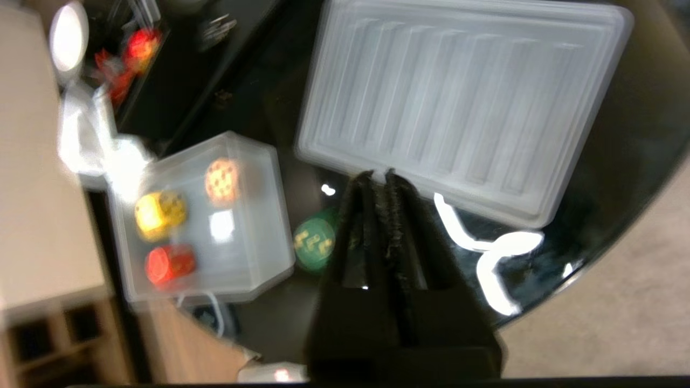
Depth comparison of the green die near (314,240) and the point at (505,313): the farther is the green die near (314,240).
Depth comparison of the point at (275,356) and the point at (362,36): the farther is the point at (275,356).
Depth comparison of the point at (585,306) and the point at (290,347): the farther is the point at (585,306).
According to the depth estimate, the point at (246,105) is 46.5 cm from the camera.
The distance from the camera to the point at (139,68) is 43.6 cm.
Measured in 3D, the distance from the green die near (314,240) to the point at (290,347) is 17.9 cm.
